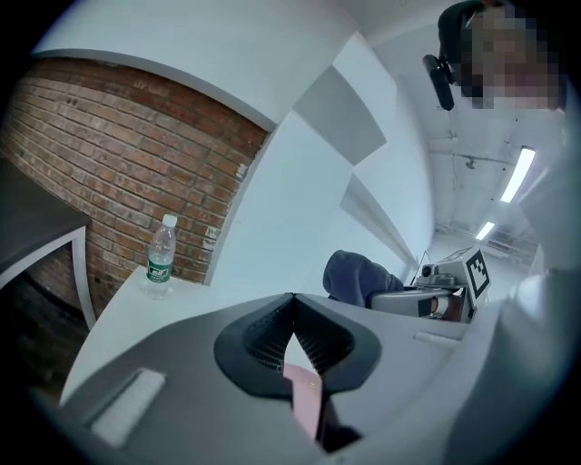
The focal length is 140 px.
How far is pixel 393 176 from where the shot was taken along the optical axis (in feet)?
3.125

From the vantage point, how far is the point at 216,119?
1.455 feet

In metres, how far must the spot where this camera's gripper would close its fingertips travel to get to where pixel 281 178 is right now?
0.432

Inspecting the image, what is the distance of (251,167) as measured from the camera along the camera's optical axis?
0.535 meters

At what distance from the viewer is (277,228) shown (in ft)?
1.675

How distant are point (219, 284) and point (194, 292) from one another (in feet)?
0.317

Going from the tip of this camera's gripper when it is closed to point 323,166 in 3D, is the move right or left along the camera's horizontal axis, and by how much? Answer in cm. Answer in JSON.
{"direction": "right", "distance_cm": 12.4}

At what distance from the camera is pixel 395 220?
1141mm

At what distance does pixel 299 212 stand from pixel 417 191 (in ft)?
6.241

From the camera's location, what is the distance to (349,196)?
94.4cm

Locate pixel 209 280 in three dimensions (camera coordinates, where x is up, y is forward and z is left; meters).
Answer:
(-0.200, 0.465, 0.323)

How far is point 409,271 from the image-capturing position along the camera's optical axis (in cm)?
286.4

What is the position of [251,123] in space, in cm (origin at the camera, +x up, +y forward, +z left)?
(47.2, 50.7, 18.5)

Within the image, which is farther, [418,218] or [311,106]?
[418,218]

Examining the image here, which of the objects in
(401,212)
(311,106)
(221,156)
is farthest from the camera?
(401,212)

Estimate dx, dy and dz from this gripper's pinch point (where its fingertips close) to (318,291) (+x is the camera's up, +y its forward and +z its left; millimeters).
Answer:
(-453, 931, -200)

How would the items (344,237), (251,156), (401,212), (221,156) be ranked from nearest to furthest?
(221,156)
(251,156)
(344,237)
(401,212)

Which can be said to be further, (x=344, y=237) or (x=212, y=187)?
(x=344, y=237)

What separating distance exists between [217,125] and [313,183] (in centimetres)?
48.2

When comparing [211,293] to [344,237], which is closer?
[211,293]

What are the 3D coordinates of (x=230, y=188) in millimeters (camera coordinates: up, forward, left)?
(179, 563, 277)

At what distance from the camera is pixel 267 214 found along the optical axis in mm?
479

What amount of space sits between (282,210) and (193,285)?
1.368ft

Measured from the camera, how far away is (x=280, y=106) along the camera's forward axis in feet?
1.404

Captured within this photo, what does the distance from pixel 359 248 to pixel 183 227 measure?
1.311 meters

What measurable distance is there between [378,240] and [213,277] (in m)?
1.536

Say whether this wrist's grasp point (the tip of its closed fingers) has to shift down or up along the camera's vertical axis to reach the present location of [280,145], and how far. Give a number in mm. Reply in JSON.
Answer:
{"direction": "up", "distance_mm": 345}
